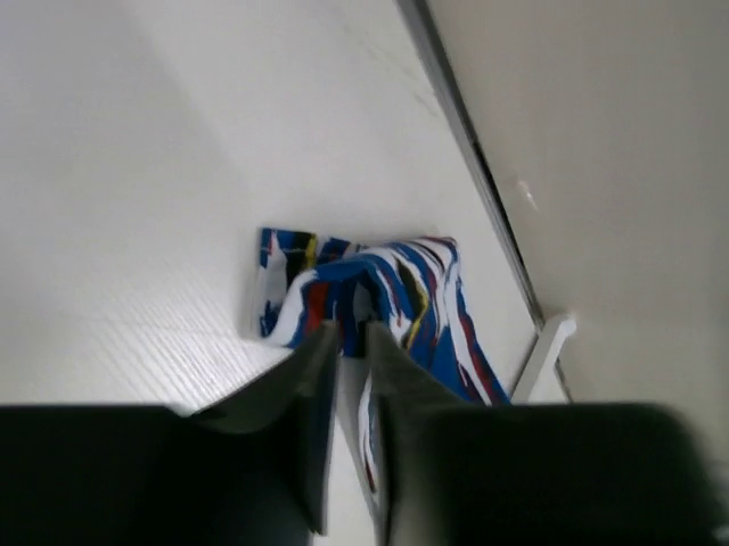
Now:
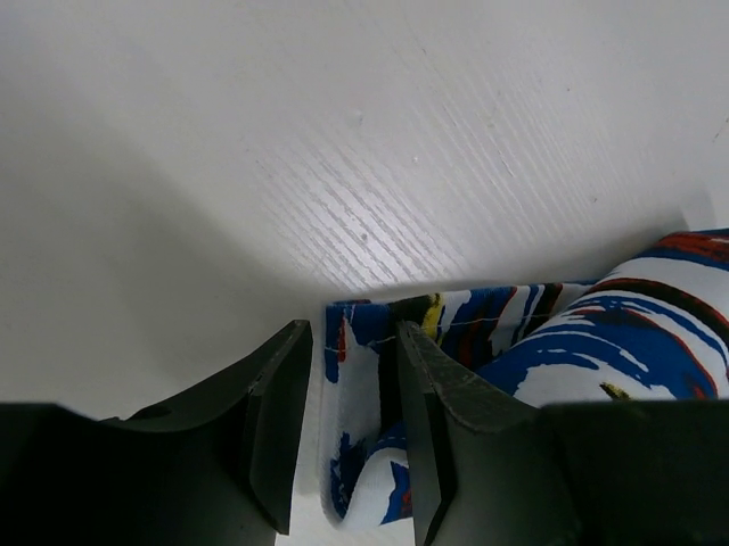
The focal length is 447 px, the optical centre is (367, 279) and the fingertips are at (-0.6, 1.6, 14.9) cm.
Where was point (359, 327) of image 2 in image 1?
[279, 239]
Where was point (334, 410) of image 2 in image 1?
[263, 285]
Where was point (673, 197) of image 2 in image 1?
[419, 222]
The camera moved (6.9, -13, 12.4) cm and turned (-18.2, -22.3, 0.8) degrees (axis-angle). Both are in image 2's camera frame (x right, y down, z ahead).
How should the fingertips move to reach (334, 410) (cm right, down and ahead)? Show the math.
Match in image 1: (263, 285)
Lens distortion: small
Corrected for the turn = (263, 285) rotated by (18.2, 22.3, -0.8) degrees = (439, 138)
Shift in y = 138 - 410 = -272 px
Pixels from centre = 138 - 279 = -141 px
Depth = (focal length × move down - pixels from centre × move ahead) / shift = (447 × (-13) - (-141) × 12.4) / (-272) = (-5811 - (-1748.4)) / (-272) = -4062.6 / (-272) = 14.9 cm
Right of the camera = (x - centre x) × depth / focal length = (334 - 367) × 14.9 / 447 = -1.1 cm
Down from the camera = (y - centre y) × depth / focal length = (410 - 279) × 14.9 / 447 = 4.4 cm
From the fingertips = (right, down, depth) - fingertips = (-1.1, 4.4, 14.9) - (-0.6, 1.6, 14.9) = (-0.5, 2.8, 0.0) cm
Between the fingers? maybe
